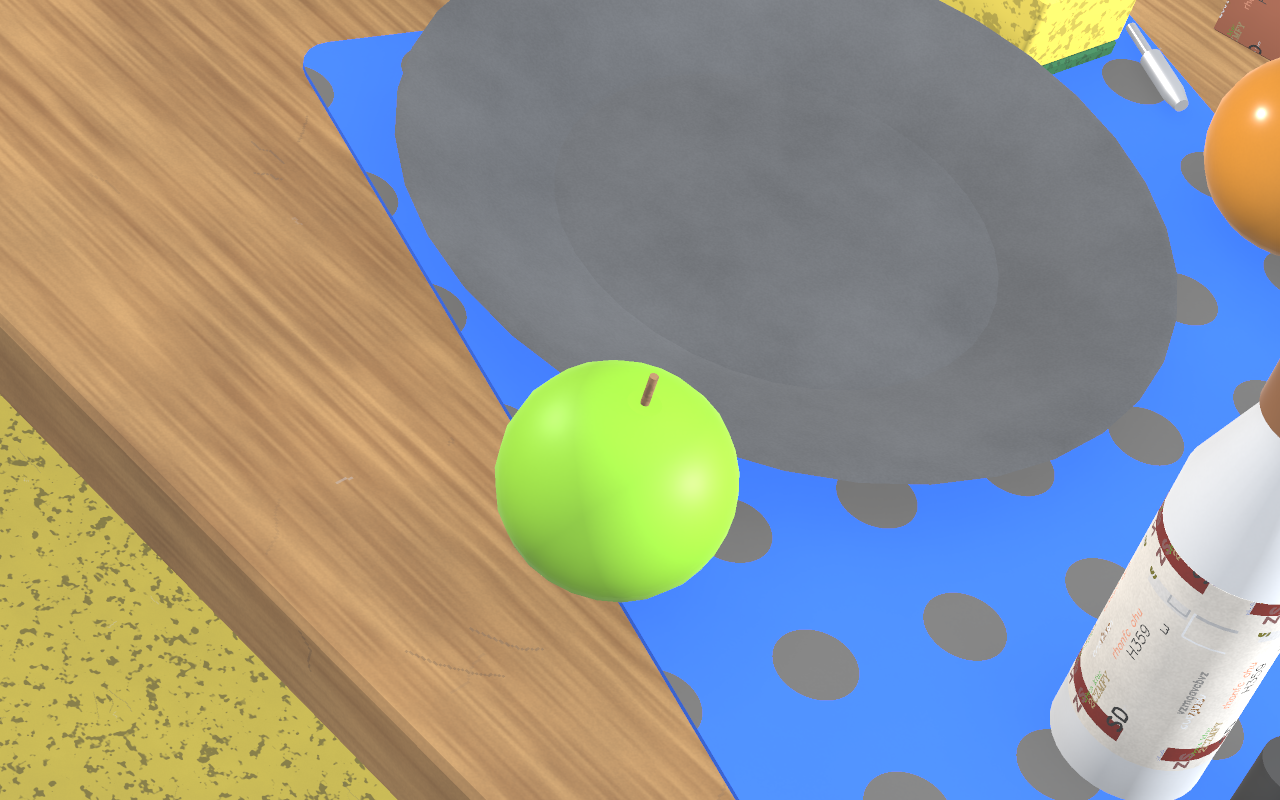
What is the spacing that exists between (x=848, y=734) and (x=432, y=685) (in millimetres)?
115

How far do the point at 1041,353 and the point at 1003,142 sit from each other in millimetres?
101

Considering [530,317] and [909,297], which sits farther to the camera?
[909,297]

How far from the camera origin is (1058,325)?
906 mm

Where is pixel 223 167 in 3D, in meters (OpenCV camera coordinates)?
(-0.128, -0.071, 0.879)

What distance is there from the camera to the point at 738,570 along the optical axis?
81.2 cm

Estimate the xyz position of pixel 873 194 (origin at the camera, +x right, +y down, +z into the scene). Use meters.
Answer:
(0.077, -0.067, 0.940)

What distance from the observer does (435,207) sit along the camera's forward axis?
857 millimetres

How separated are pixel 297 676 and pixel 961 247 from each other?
0.925ft

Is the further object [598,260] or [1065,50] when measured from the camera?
[1065,50]

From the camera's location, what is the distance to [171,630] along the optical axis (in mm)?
1761

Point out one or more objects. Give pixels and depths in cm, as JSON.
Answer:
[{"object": "plug", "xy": [1159, 71], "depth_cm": 102.6}]

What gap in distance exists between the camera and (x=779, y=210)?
0.922m

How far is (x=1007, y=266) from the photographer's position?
36.60 inches

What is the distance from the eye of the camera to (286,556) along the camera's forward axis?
77.6cm

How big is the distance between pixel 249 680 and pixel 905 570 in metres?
0.981

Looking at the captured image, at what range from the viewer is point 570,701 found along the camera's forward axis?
0.765 metres

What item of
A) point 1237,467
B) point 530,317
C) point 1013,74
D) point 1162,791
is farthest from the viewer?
point 1013,74
